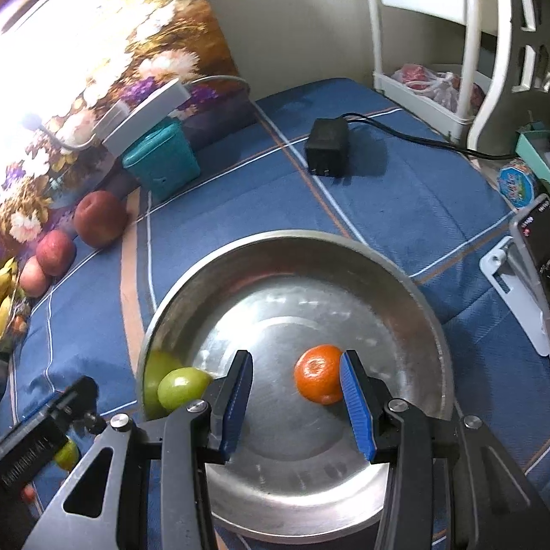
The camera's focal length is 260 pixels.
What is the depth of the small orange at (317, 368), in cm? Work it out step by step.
Real size: about 3.9 cm
Endpoints: (317, 345), (318, 404)
Size in pixels = sqrt((318 - 317)^2 + (404 - 345)^2) = 59 px
Distance from the camera = focal length * real size / size in pixels = 260 * 3.9 / 59 = 17.2 cm
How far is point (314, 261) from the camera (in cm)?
20.7
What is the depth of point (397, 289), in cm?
17.5
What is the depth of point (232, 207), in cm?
26.7
